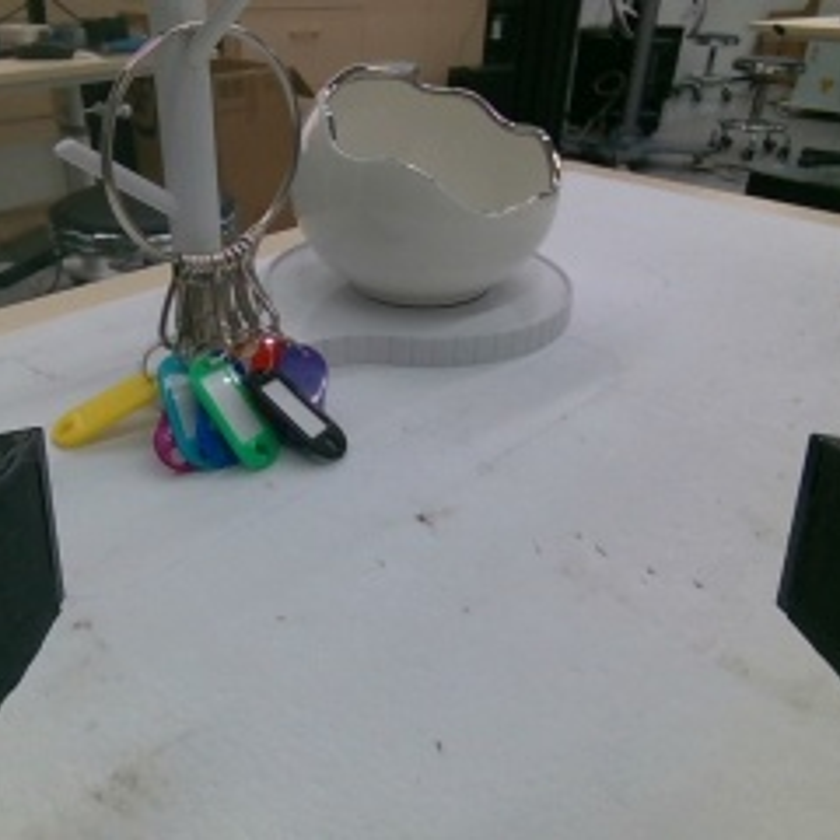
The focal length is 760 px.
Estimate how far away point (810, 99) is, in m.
3.811
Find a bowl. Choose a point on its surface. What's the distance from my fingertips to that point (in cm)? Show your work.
Where the fingertips would meet: at (412, 462), depth ≈ 11.2 cm
Bowl: at (400, 236), depth ≈ 34.1 cm
Forward = object depth − fingertip depth = 34.1 − 11.2 = 22.9 cm
Right of the fingertips ≈ 1.7 cm
Down from the fingertips ≈ -8.8 cm
Total distance = √(forward² + right² + down²) = √(22.9² + 1.7² + (-8.8)²) = 24.6 cm
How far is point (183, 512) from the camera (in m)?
0.258
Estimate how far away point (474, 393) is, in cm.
33.7
